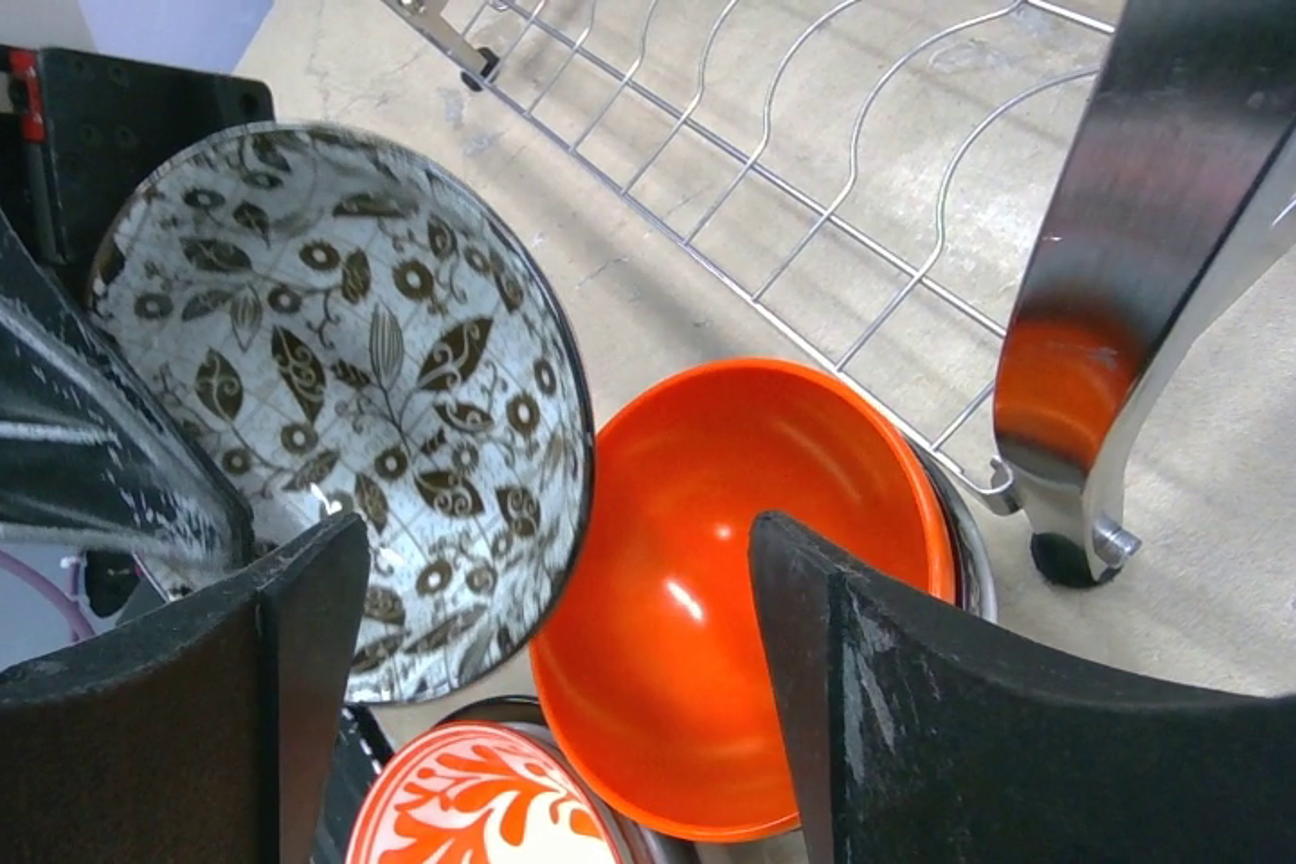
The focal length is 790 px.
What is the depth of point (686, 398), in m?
0.212
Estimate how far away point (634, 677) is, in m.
0.212
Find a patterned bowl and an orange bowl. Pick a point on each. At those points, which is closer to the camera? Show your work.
Patterned bowl: pixel (326, 310), depth ~ 16.6 cm
Orange bowl: pixel (751, 436), depth ~ 21.2 cm
Depths: 16.6 < 21.2
Closer: patterned bowl
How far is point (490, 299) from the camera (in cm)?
15.8
